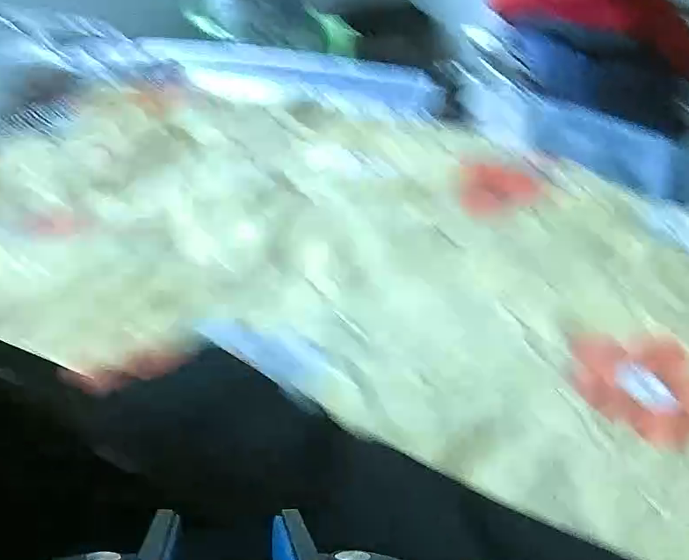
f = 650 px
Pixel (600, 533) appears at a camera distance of 23.3 centimetres.
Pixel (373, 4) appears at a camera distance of 280.3 centimetres.
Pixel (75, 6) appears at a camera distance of 201.9 centimetres.
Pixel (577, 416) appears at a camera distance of 30.3 centimetres.
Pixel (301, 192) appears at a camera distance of 55.3 centimetres.
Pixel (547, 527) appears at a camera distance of 20.2 centimetres.
